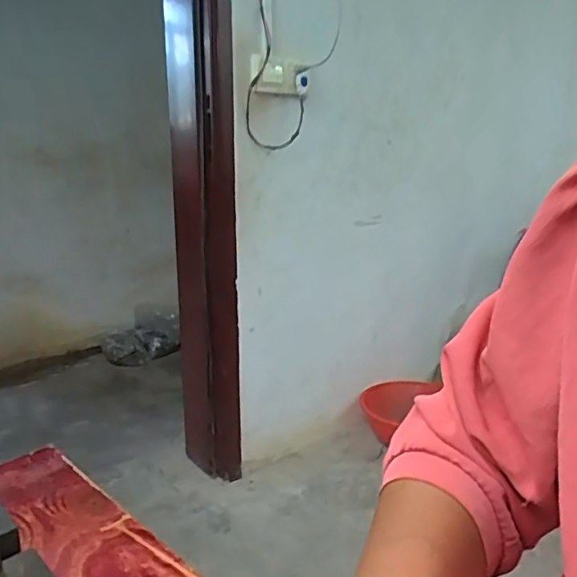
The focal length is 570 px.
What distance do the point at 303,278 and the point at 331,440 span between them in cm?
58.8

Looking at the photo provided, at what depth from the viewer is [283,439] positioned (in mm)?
1848

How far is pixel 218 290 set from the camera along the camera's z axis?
5.469 feet

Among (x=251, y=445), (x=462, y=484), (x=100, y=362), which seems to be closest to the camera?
(x=462, y=484)

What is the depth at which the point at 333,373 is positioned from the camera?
196.4cm

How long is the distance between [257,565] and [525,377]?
1.250 meters

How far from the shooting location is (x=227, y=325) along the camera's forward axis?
5.570ft

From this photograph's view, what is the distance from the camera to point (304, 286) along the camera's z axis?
5.910ft

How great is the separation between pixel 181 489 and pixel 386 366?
84.4cm

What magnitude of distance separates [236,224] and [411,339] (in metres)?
0.954

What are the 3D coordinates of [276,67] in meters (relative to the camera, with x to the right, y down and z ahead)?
(-0.029, -0.552, 1.431)

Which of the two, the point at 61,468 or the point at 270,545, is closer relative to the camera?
the point at 61,468

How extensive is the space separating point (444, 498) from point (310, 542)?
1257 millimetres

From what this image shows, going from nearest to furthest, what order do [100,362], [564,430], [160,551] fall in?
[564,430]
[160,551]
[100,362]

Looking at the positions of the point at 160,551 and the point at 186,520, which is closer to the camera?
the point at 160,551

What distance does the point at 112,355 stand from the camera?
8.837 ft

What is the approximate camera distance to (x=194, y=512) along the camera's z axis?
1.595 meters

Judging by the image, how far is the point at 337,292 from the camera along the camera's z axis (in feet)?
6.297

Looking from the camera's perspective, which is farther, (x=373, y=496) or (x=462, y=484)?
(x=373, y=496)

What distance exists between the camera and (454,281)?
220.9 centimetres

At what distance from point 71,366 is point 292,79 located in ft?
6.311

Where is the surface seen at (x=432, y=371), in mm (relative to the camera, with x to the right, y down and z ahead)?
(555, 320, 2197)

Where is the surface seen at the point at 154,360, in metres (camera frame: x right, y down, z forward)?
(-0.661, 0.355, 2.822)
